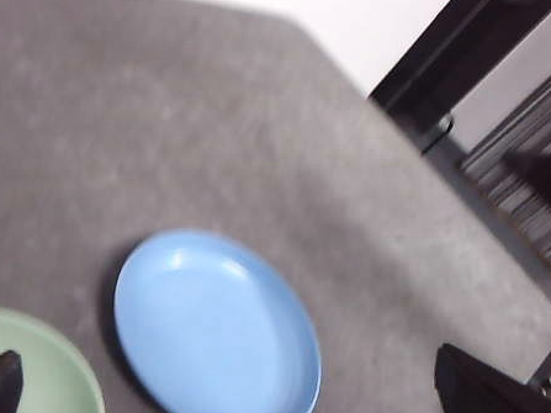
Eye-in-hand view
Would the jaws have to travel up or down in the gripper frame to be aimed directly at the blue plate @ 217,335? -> Down.
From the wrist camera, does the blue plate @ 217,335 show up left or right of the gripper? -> Left.
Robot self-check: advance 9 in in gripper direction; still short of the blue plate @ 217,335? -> Yes.
